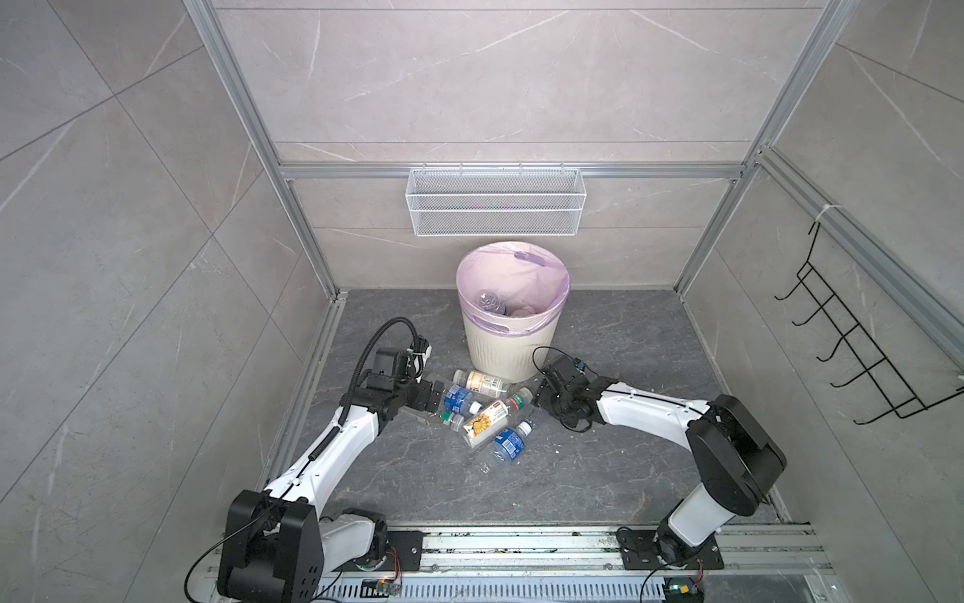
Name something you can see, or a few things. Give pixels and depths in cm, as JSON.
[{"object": "white wire mesh basket", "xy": [531, 206], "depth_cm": 89.8}, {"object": "black wire hook rack", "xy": [811, 277], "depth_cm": 77.3}, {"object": "aluminium mounting rail", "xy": [777, 552], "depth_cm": 76.6}]
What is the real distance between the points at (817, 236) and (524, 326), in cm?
62.4
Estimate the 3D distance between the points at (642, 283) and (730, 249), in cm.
27.7
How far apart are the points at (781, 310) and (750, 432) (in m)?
0.539
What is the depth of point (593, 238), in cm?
111.1
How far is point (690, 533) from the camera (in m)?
0.616
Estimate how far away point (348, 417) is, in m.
0.560
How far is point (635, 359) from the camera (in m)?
1.060
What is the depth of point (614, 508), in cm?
80.8
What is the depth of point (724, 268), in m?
1.057
